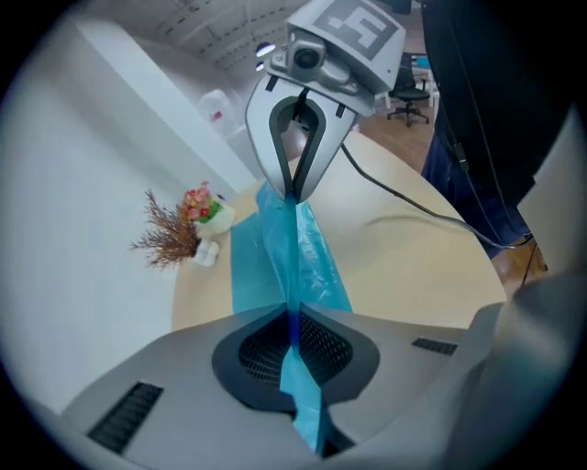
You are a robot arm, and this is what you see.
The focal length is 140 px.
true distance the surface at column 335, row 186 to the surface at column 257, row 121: 12.2 in
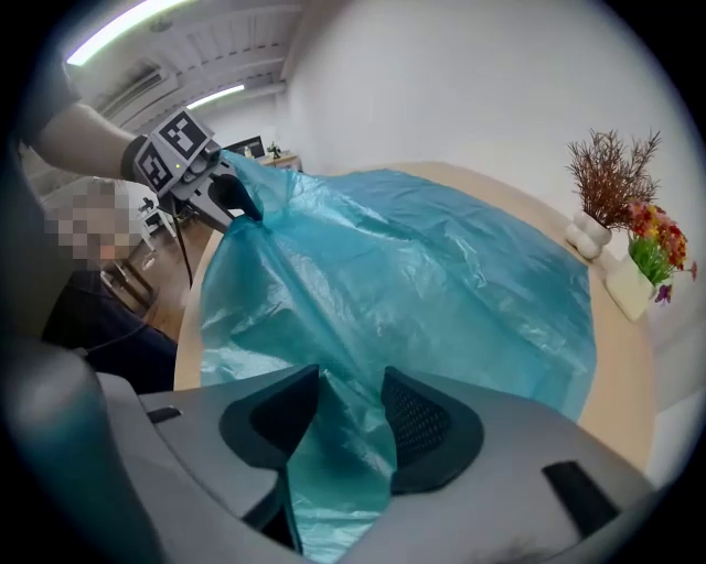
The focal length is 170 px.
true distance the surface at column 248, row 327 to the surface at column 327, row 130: 101.9 in
